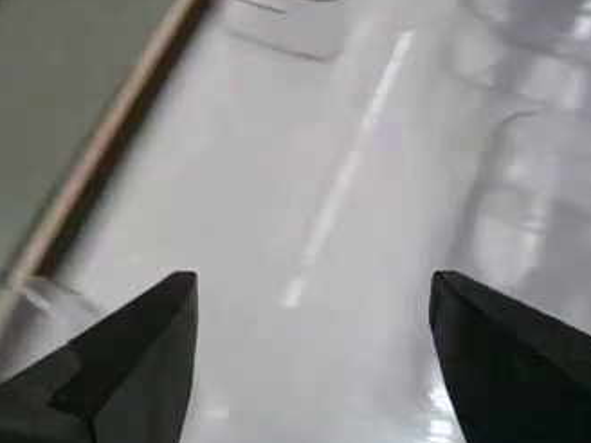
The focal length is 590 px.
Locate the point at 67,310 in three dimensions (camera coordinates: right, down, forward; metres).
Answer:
(-0.209, 0.082, 0.527)

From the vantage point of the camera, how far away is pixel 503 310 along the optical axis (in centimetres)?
8.9

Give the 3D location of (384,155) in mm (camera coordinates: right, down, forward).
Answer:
(88, -66, 589)

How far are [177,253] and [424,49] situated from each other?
1.127 feet

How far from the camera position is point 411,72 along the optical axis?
625 millimetres

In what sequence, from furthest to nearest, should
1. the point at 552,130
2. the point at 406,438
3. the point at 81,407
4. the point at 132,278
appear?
the point at 552,130, the point at 132,278, the point at 406,438, the point at 81,407

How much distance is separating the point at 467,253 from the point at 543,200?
9.4cm

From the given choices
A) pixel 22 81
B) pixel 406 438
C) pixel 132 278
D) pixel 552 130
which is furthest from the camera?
pixel 22 81

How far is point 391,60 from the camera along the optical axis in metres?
0.631

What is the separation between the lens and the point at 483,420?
0.292 feet

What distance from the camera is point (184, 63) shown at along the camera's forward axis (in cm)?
63.1

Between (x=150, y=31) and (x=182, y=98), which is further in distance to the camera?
(x=150, y=31)

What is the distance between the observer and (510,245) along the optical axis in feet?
1.818

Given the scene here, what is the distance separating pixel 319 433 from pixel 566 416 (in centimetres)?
45.5

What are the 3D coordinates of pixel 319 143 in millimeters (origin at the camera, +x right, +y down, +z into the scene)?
(24, -80, 595)

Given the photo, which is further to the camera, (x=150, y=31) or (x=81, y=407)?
(x=150, y=31)

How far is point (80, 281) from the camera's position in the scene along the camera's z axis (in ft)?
1.780

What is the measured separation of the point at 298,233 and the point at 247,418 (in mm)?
172

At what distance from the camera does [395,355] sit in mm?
519

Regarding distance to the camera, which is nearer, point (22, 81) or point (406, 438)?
point (406, 438)

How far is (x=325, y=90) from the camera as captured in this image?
617 mm

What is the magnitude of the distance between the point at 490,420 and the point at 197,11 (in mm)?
641

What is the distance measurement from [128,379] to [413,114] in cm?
57.1
